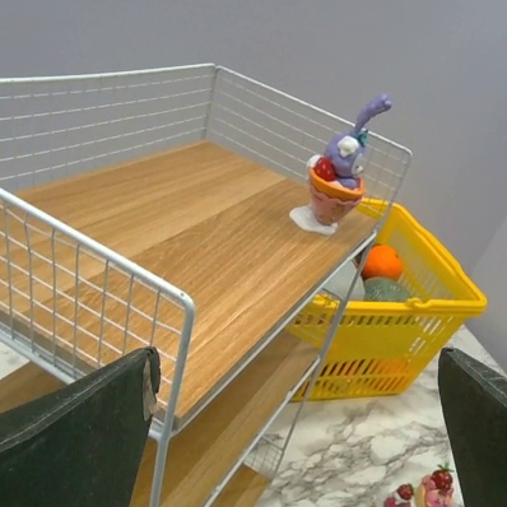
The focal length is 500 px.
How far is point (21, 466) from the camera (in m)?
0.082
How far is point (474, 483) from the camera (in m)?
0.116
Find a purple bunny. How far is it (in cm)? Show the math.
Pixel: (347, 148)
Edges: (336, 180), (368, 104)
Size in the image = sqrt((368 - 336)^2 + (180 - 104)^2) = 82 px
Real size ≈ 5.8 cm
Distance from the camera = focal length * real size / size in the image = 500 * 5.8 / 82 = 35.4 cm
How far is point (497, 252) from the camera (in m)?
1.158
